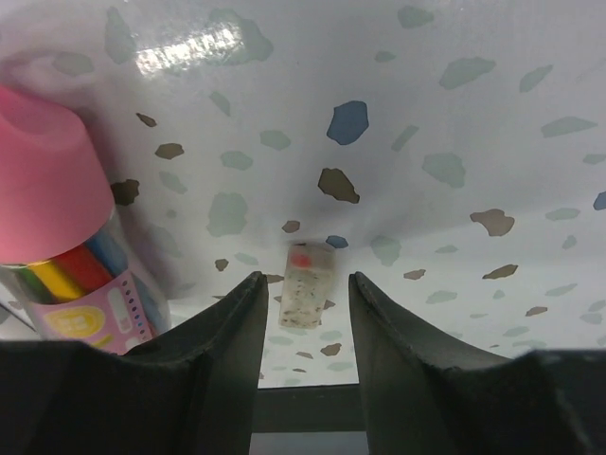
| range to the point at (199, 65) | 10.3 cm. |
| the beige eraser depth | 16.4 cm. |
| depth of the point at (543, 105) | 10.6 cm. |
